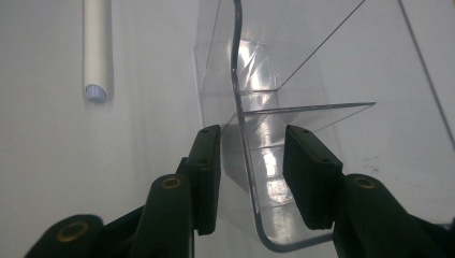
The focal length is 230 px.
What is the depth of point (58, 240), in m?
0.049
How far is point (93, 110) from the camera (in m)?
0.151
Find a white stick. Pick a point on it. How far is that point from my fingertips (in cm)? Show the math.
Where the fingertips would meet: at (245, 142), depth ≈ 11.2 cm
White stick: at (96, 34), depth ≈ 15.3 cm
Forward = object depth - fingertip depth = 15.3 - 11.2 = 4.1 cm
Right of the fingertips ≈ -9.6 cm
Down from the fingertips ≈ -6.9 cm
Straight-line distance = sqrt(forward^2 + right^2 + down^2) = sqrt(4.1^2 + (-9.6)^2 + (-6.9)^2) = 12.5 cm
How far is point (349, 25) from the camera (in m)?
0.213
